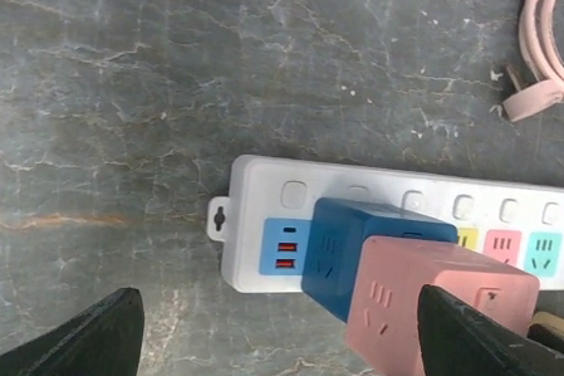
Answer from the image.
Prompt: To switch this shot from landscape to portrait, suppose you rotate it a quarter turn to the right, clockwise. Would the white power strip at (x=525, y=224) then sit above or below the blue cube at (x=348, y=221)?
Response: below

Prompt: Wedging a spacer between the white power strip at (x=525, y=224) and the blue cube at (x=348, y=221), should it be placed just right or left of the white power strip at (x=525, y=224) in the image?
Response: left

